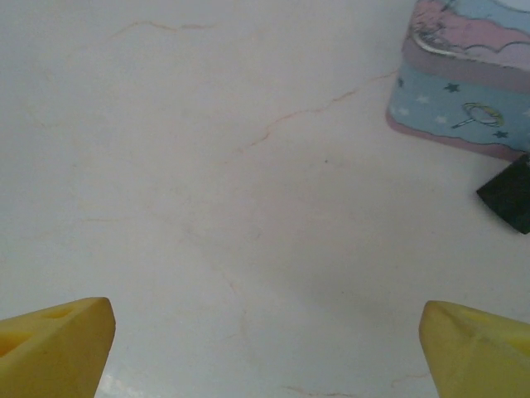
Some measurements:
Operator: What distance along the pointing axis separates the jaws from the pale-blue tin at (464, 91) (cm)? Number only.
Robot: 8.6
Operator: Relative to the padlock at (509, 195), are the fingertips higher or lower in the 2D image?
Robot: lower
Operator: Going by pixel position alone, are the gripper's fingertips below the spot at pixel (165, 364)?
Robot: no
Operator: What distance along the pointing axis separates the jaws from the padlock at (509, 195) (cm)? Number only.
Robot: 7.9
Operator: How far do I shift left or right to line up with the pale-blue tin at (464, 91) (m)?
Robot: 0.090 to the right
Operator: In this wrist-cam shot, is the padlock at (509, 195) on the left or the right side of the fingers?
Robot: right
